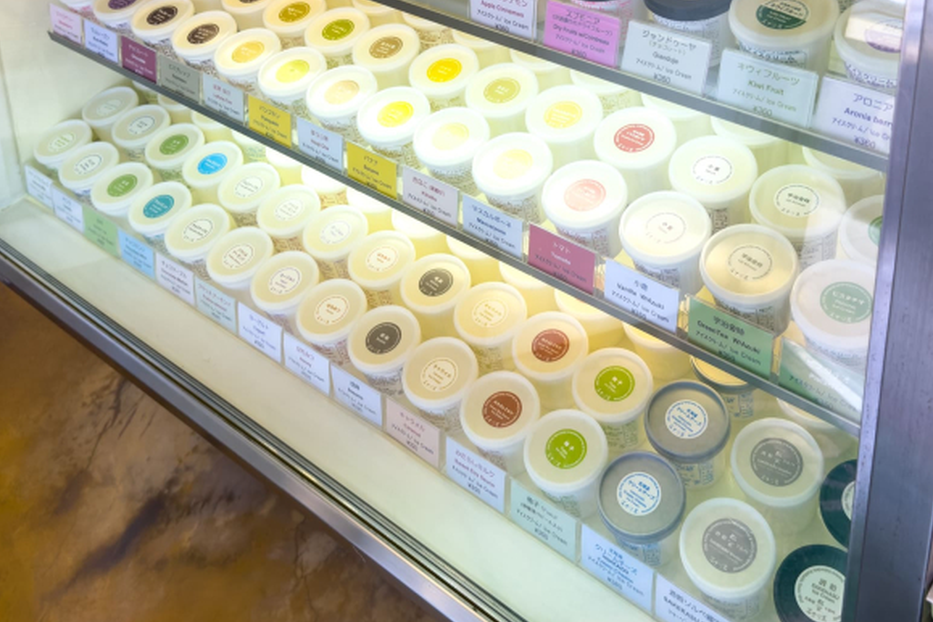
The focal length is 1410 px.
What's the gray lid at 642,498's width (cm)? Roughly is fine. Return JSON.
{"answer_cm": 7}

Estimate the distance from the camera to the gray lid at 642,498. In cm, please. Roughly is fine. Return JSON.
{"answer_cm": 109}

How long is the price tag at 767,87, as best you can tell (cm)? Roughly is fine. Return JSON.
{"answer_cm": 6}

